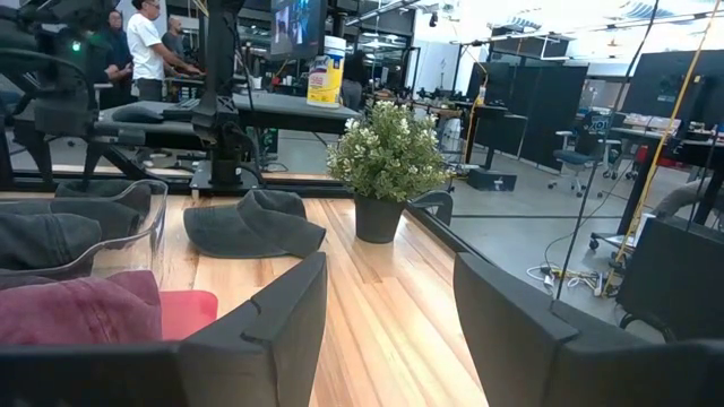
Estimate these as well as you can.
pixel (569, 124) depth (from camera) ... 4.46 metres
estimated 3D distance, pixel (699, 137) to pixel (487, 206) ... 1.66 metres
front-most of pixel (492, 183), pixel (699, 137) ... Pixel (699, 137)
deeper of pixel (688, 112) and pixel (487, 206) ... Pixel (487, 206)
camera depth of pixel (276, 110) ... 1.11 metres
